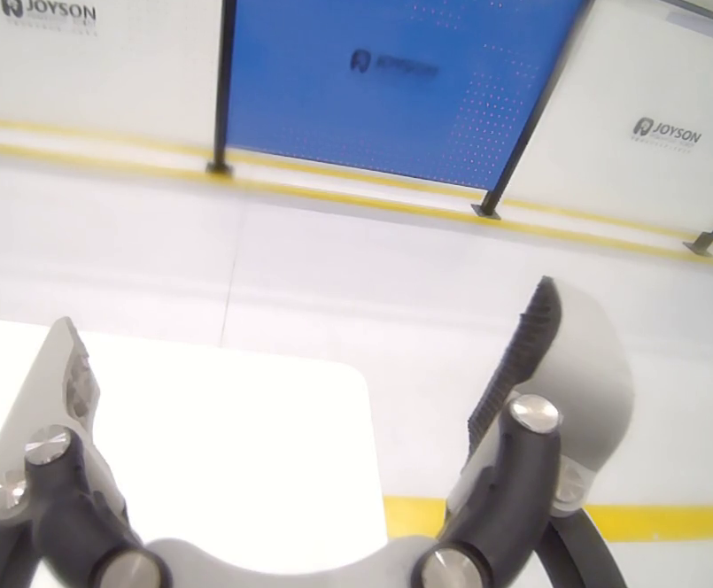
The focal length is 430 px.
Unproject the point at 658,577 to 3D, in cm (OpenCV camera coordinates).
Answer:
(76.4, 71.4, 109.1)

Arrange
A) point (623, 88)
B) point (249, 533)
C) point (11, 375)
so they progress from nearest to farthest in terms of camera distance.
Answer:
point (249, 533)
point (11, 375)
point (623, 88)

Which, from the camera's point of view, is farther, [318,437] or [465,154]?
[465,154]

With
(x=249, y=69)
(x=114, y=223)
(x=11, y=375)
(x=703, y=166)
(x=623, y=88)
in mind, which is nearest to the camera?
(x=11, y=375)

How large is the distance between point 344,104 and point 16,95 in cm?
150.5

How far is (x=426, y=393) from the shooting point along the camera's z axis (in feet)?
4.312

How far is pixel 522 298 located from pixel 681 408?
0.645 meters

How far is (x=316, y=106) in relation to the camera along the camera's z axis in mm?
1939

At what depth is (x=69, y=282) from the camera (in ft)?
4.255

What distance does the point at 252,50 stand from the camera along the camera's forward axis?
175.6cm

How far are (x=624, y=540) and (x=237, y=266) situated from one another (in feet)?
4.618

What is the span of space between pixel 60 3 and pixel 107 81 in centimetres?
32.8

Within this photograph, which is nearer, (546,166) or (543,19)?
(543,19)

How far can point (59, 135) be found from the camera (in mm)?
1877

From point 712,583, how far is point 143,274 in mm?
1863

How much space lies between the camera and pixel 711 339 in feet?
6.236

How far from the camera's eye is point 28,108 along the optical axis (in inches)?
70.21

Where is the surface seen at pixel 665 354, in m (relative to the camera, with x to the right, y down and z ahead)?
(1.208, 0.236, 1.748)

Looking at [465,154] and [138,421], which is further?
[465,154]

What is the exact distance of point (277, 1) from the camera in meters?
1.656

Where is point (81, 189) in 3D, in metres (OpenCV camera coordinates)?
(-1.128, -0.434, 1.641)

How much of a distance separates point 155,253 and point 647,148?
2.397 metres

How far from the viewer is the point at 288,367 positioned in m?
0.474
